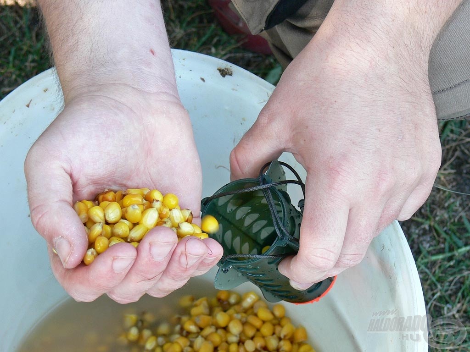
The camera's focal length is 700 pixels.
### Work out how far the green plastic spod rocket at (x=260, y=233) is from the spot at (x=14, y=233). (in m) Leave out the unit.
0.193

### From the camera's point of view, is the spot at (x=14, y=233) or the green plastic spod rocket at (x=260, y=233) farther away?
spot at (x=14, y=233)

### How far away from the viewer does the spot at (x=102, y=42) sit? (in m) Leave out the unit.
0.414

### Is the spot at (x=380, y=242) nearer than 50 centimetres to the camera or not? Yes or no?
Yes

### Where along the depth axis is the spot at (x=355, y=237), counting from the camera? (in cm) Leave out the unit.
35.2

